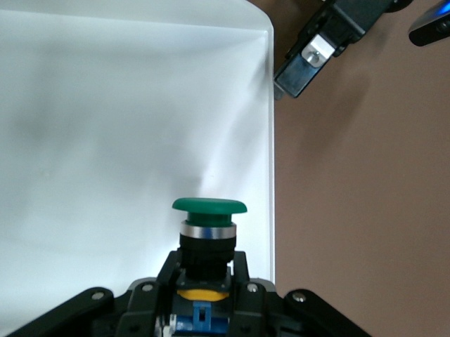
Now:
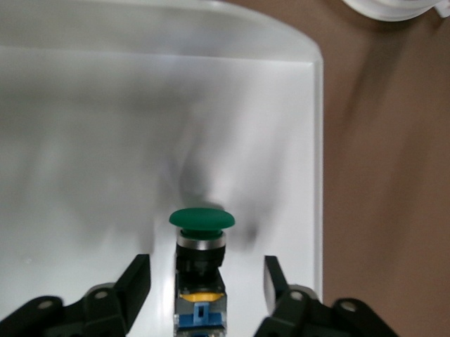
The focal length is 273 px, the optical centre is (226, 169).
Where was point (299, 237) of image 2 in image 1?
[257, 169]
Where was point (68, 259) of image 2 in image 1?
[77, 177]
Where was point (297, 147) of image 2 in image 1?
[256, 98]
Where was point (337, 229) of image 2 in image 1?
[299, 178]
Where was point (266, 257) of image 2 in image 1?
on the gripper
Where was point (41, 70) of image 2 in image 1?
[58, 33]
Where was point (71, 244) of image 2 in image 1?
[79, 166]
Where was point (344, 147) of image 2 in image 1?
[305, 108]
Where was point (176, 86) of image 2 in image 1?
[161, 48]
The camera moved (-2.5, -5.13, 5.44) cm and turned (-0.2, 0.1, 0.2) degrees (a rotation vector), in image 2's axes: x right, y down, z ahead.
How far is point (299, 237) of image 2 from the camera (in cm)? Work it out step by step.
Match in image 1: (257, 169)
Lens distortion: small
Without the rotation = (257, 169) rotated by (0.2, -0.1, -0.2) degrees = (257, 168)
Shift in y = 168 − 237 = -69 px
Pixels from centre = 168 − 169 = -1 px
Depth = (focal length × move down − pixels from centre × move ahead) ÷ shift = (273 × (-5.13) − (-1) × 5.44) ÷ (-69) = (-1400.49 − (-5.44)) ÷ (-69) = -1395.05 ÷ (-69) = 20.2 cm
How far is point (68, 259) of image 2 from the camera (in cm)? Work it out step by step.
Match in image 1: (77, 177)
Lens distortion: small
Without the rotation = (77, 177) rotated by (0.2, -0.1, -0.2) degrees = (76, 177)
Shift in y = 177 − 259 = -82 px
Pixels from centre = 177 − 169 = 8 px
Depth = (focal length × move down − pixels from centre × move ahead) ÷ shift = (273 × (-5.13) − 8 × 5.44) ÷ (-82) = (-1400.49 − 43.52) ÷ (-82) = -1444.01 ÷ (-82) = 17.6 cm
